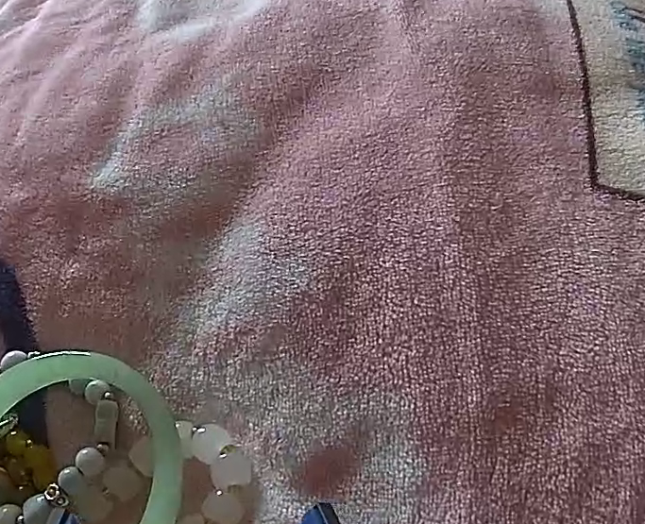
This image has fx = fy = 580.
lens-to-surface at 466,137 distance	161mm
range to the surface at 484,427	121mm
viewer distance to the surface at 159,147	191mm
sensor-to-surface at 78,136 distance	206mm
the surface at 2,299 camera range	172mm
